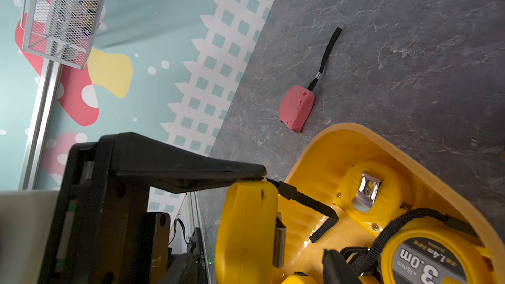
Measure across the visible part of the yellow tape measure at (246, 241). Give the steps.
Physical size ≈ 2.8 cm
Edge pixels: (218, 236), (274, 246)
Size in the image = √((274 − 218)² + (246 − 236)²) = 57 px
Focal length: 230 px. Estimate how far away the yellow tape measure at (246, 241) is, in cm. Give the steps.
Distance = focal length × physical size ÷ size in the image = 230 × 2.8 ÷ 57 = 11.3 cm
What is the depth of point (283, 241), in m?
0.116
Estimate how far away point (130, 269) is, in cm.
12.9
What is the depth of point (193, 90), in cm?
65.8
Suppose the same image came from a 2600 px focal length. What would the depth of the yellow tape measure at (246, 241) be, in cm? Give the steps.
Distance = focal length × physical size ÷ size in the image = 2600 × 2.8 ÷ 57 = 127.7 cm
